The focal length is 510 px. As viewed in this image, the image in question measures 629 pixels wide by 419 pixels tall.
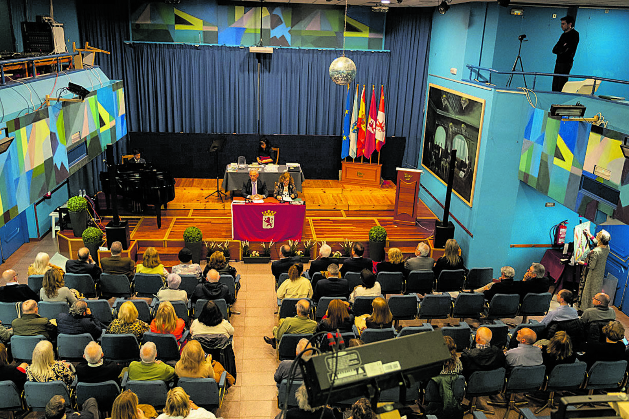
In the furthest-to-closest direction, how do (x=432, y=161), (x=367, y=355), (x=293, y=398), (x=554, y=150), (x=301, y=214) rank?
(x=432, y=161), (x=301, y=214), (x=554, y=150), (x=293, y=398), (x=367, y=355)

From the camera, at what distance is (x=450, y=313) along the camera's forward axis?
277 inches

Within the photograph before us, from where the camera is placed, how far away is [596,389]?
18.8 feet

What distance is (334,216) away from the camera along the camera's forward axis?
11.4 meters

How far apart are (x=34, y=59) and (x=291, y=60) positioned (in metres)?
7.24

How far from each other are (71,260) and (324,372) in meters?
6.17

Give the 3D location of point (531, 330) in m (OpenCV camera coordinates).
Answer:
(2.26, 1.26, 5.36)

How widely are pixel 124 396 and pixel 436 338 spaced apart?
268 cm

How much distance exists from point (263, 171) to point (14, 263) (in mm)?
5245

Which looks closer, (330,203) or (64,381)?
(64,381)

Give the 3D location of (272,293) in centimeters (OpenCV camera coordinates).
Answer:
(-69, 139, 845)

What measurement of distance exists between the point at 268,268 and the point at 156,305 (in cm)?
320

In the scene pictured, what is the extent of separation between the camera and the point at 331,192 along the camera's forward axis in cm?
1312

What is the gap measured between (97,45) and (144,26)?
4.07 feet

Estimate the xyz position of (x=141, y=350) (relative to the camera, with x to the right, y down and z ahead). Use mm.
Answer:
(-1613, 1311, 4797)

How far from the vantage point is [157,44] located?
1305 cm

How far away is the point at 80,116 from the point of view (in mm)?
8570

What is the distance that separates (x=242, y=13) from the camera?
42.9 ft

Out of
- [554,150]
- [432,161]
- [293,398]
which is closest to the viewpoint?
[293,398]

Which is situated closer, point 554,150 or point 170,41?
point 554,150

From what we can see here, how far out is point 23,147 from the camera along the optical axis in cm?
653

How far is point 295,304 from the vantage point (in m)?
6.56

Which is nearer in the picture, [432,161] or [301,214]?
[301,214]
